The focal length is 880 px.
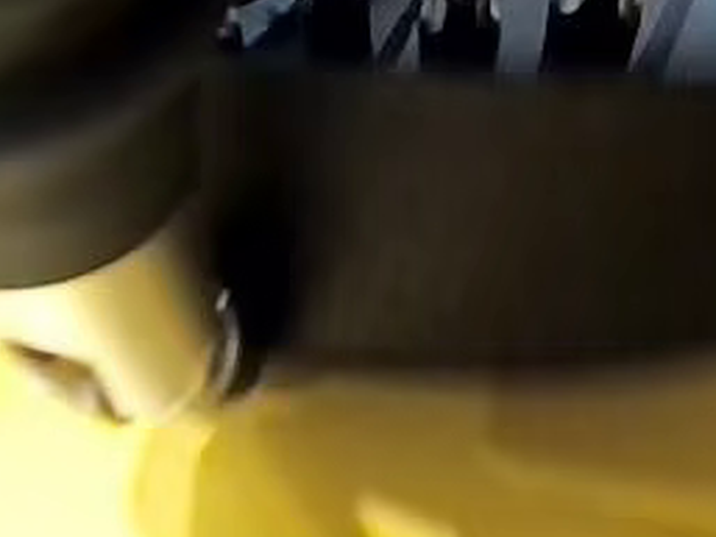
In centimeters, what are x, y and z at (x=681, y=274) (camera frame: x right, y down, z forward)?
(4.5, 0.1, 11.9)

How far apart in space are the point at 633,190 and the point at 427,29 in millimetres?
41

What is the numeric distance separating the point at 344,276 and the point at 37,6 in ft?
0.26

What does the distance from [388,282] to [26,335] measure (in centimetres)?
4.8

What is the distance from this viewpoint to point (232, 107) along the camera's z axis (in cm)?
10.6

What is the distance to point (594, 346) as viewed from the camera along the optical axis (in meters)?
0.13

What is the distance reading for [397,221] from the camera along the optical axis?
0.12 metres

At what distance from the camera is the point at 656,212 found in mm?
111

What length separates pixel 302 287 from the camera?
0.13 meters

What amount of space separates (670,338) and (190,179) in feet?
0.25

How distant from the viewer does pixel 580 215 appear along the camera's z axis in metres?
0.12

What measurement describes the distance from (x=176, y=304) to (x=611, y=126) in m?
0.06

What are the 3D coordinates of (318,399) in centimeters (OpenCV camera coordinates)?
(-0.8, 2.8, 19.7)

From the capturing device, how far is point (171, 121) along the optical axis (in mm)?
67

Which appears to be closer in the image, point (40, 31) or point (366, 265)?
point (40, 31)

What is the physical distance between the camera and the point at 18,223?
0.236 feet

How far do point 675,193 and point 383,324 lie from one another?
0.05 metres

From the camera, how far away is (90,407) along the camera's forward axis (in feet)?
0.40

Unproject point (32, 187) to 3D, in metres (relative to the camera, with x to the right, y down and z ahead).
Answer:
(-0.023, -0.006, 0.066)
